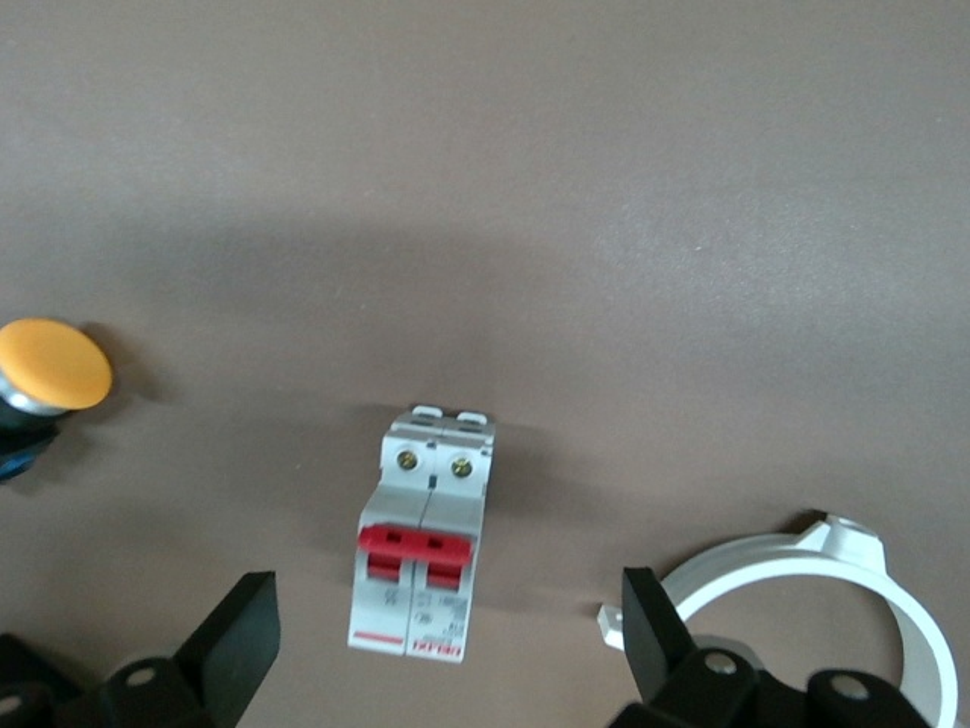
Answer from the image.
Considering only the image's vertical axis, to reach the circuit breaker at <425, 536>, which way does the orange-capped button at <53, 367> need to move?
down
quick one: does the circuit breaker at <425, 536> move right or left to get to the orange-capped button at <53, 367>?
left
